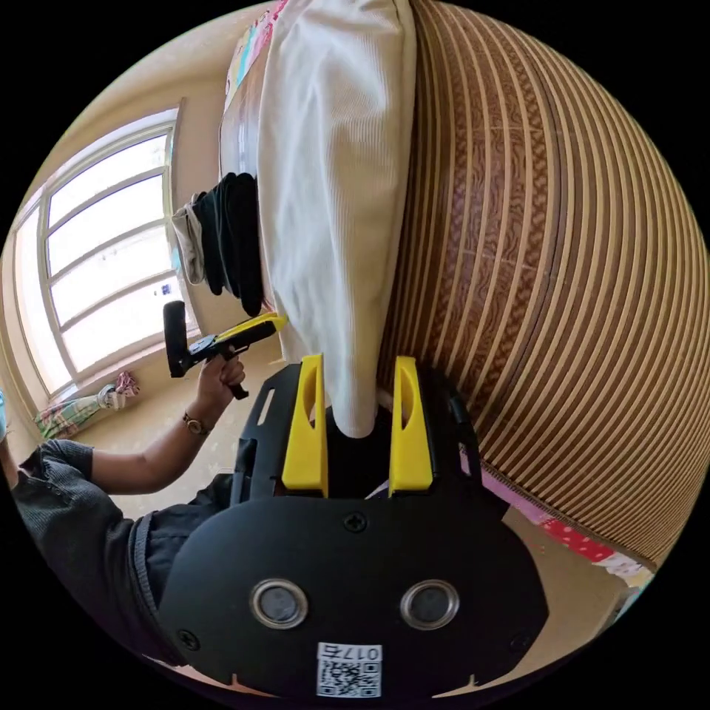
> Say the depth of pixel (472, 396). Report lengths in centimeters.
12.5 cm.
